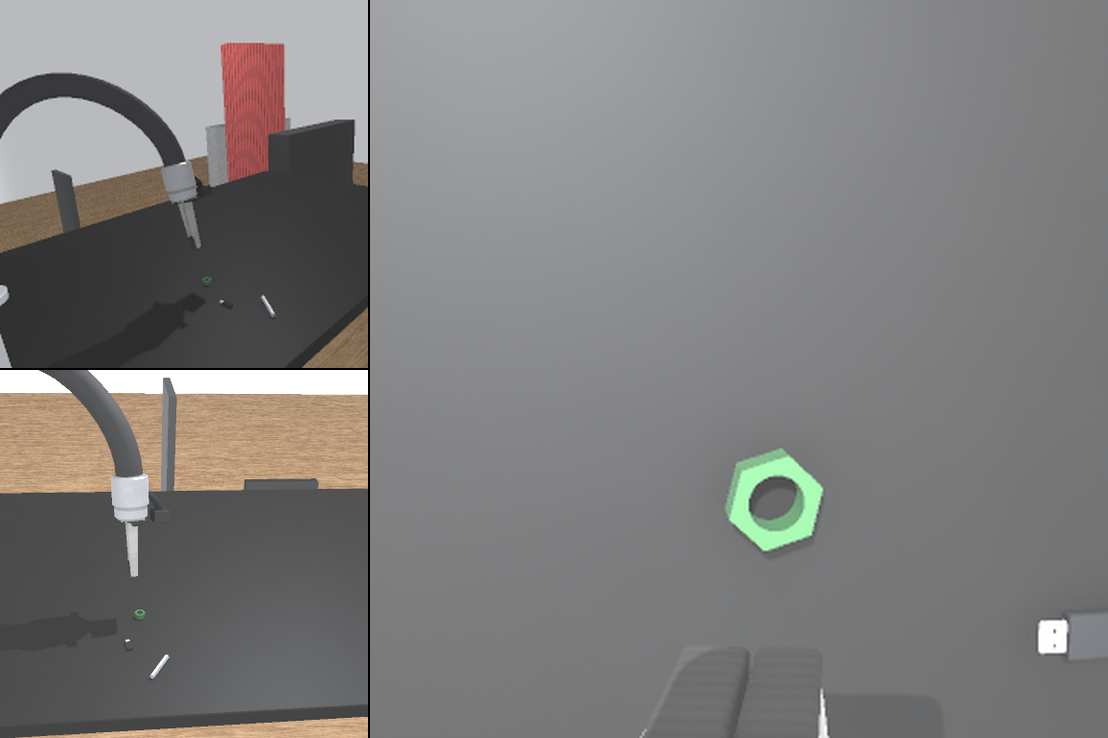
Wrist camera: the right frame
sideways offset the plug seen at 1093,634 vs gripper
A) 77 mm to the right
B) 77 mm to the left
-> A
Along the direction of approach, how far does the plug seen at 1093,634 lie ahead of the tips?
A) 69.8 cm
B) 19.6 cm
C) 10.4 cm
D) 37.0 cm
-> C
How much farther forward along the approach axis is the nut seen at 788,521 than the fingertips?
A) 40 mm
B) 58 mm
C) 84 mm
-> C
